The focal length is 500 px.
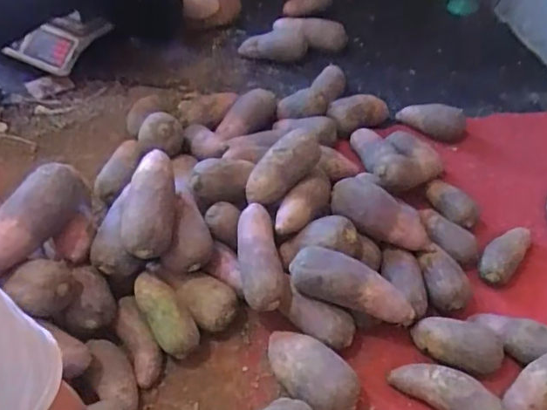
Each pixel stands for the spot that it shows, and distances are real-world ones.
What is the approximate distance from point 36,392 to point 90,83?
97.0 centimetres

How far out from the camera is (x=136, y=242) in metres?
0.714

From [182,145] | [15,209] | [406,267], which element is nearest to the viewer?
[15,209]

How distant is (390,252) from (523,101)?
2.097ft

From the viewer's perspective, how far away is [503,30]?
1260 mm

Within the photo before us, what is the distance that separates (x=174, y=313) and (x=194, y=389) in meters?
0.115

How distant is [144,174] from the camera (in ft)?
2.451

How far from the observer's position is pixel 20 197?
698 millimetres

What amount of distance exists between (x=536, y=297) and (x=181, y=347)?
595 millimetres

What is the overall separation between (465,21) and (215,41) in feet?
2.155

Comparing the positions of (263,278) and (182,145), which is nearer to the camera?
(263,278)

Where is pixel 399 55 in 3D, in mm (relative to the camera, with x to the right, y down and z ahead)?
(340, -404, 1346)

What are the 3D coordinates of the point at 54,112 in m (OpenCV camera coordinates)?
(-0.447, -0.190, 1.065)

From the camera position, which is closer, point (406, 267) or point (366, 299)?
point (366, 299)

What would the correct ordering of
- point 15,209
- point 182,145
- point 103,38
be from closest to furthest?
point 15,209
point 182,145
point 103,38

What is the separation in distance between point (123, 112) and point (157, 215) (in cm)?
48.8

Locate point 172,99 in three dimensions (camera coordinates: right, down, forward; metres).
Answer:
(-0.224, -0.236, 1.141)

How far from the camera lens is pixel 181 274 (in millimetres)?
794

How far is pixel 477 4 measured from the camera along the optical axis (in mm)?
1305

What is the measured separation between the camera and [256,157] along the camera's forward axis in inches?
36.12

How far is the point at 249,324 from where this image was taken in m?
0.802

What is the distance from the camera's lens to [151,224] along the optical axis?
700mm

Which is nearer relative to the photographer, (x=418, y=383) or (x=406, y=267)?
(x=418, y=383)
